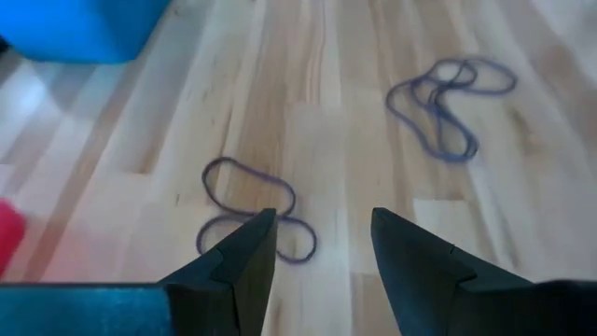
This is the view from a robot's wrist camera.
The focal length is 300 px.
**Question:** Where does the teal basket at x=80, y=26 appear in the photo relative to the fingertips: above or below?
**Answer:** above

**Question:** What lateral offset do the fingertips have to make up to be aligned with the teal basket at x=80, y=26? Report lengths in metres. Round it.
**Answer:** 0.19 metres left

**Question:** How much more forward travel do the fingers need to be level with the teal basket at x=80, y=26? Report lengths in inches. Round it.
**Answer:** 7 inches

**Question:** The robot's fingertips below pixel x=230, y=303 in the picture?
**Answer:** no

